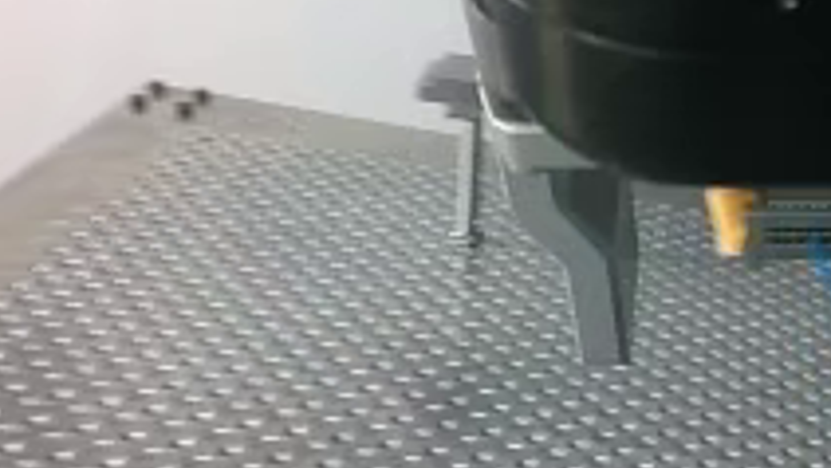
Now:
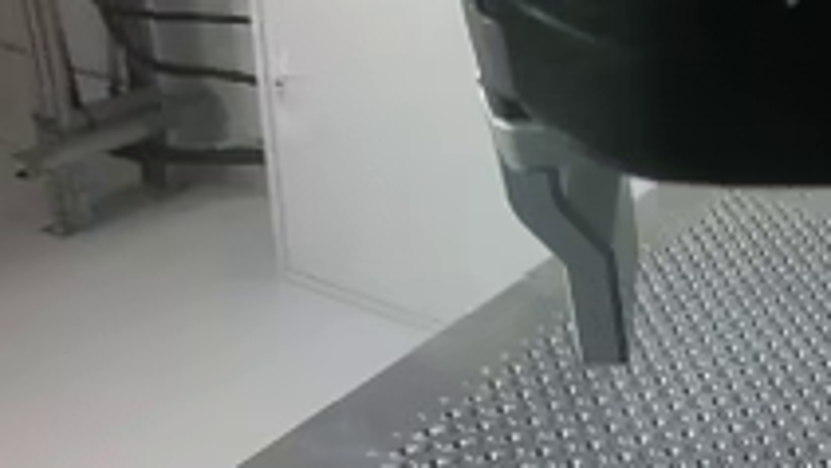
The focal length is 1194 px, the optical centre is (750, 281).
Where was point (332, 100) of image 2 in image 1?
out of view
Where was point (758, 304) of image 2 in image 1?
[253, 260]
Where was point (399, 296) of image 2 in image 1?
out of view
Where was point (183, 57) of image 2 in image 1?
out of view
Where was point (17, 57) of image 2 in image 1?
out of view
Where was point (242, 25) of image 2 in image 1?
out of view
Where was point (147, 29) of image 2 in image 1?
out of view
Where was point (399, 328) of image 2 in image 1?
out of view
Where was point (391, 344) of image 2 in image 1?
out of view
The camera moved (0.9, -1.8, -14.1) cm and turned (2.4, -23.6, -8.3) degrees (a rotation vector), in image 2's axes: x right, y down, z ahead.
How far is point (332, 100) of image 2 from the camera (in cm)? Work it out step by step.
Same point in image 1: out of view, so can't triangulate
Estimated depth: about 185.5 cm
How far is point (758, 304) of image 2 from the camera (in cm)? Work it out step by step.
Same point in image 1: (253, 260)
Lens distortion: small
Without the rotation = (253, 260) rotated by (-2.4, 23.6, 8.3) degrees = (773, 278)
Shift in y = 278 - 304 = -26 px
Pixels from centre = 278 - 281 = -3 px
Depth = (focal length * move down - pixels from centre * move ahead) / shift = (1194 * (-1.8) - (-3) * (-14.1)) / (-26) = (-2149.2 - 42.3) / (-26) = -2191.5 / (-26) = 84.3 cm
